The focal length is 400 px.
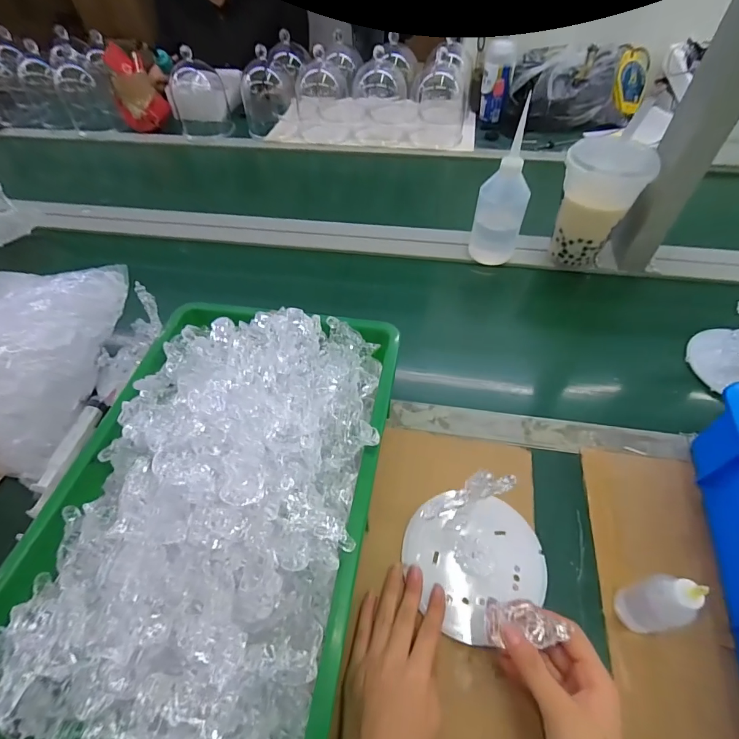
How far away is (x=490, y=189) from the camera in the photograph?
58.2 cm

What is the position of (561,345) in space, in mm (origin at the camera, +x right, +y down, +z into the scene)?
(422, -52, 878)

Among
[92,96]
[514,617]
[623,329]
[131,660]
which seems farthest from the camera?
[92,96]

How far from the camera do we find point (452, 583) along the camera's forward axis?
0.365 meters

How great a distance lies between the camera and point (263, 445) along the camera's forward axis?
13.35 inches

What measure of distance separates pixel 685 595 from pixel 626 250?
0.507 metres

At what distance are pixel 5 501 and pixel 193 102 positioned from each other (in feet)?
3.082

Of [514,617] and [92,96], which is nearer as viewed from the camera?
[514,617]

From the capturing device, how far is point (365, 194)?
3.457 feet

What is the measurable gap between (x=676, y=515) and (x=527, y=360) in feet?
1.907

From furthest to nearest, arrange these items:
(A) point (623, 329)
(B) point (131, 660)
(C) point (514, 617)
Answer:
(A) point (623, 329)
(C) point (514, 617)
(B) point (131, 660)

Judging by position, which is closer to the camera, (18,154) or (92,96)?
(92,96)

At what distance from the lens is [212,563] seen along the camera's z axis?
309 mm

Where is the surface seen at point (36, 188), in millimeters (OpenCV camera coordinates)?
(-1013, -550, 1217)

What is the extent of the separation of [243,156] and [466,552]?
1131mm

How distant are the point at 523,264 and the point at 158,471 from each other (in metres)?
0.624

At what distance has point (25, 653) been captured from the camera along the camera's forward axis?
0.267 metres

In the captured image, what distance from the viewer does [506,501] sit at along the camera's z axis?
0.418 m

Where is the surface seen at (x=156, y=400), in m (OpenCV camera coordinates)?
(-0.216, 0.031, 0.405)

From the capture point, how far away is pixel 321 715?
251 millimetres

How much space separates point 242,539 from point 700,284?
70.7 centimetres

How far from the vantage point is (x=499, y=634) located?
1.003 ft

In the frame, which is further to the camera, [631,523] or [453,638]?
[631,523]
